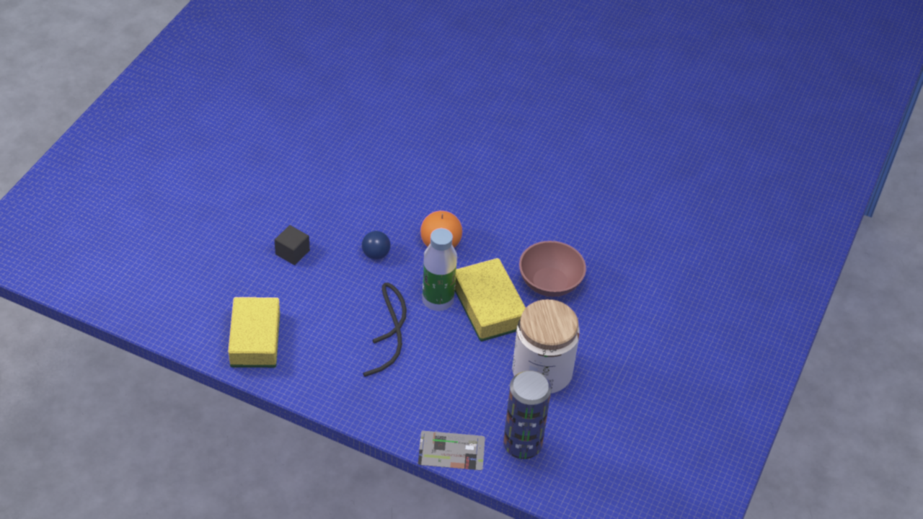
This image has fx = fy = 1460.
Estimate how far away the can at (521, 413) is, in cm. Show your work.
Actual size ≈ 5.2 cm
Endpoints: (507, 411), (547, 418)
Apparent size = sqrt((547 - 507)^2 + (418 - 411)^2) = 41 px
Distance from the camera = focal length * actual size / apparent size = 1460 * 5.2 / 41 = 185.2 cm
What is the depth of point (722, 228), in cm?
223.6
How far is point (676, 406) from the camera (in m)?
2.014
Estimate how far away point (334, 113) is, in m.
2.360
